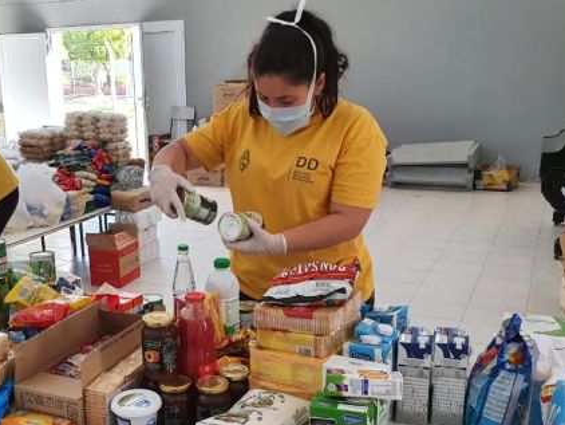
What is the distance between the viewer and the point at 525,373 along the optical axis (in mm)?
1406

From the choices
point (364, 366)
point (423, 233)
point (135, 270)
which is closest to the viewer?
point (364, 366)

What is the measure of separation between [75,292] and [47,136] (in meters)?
3.83

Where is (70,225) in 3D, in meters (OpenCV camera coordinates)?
(-1.50, 0.09, 4.74)

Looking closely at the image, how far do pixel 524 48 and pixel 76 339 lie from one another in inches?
306

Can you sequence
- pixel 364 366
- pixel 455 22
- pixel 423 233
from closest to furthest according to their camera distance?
pixel 364 366, pixel 423 233, pixel 455 22

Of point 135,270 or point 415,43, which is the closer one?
point 135,270

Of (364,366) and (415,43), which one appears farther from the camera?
(415,43)

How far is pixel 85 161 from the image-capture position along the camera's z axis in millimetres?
5118

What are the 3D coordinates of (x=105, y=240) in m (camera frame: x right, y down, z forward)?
(-1.27, 0.20, 4.81)

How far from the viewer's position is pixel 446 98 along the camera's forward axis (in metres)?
8.77

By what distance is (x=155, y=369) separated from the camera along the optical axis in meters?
1.44

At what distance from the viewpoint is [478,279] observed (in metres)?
5.01

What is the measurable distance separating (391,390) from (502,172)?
738 cm

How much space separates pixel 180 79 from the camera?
9724mm

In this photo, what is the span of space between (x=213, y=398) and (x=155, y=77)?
29.2ft

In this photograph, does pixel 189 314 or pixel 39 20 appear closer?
pixel 189 314

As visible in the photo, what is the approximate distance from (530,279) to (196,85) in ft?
19.7

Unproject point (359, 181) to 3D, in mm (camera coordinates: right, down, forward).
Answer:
(204, -81, 1889)

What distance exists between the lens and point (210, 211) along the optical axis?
71.9 inches

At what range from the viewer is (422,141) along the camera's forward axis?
896cm

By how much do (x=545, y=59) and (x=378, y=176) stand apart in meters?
7.10

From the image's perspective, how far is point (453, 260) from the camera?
549 centimetres
